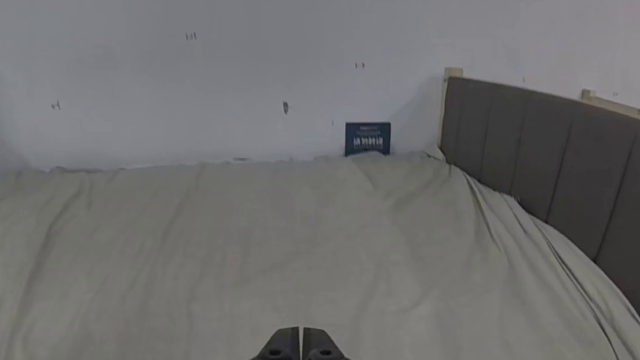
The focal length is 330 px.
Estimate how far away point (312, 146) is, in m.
1.217
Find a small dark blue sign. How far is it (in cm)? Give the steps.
Pixel: (362, 137)
Endpoints: (345, 139), (390, 139)
Apparent size = 390 - 345 = 45 px
Actual size ≈ 17.4 cm
Depth = focal length × actual size / apparent size = 330 × 17.4 / 45 = 127.6 cm
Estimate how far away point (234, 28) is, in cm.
104.6
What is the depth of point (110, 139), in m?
1.148
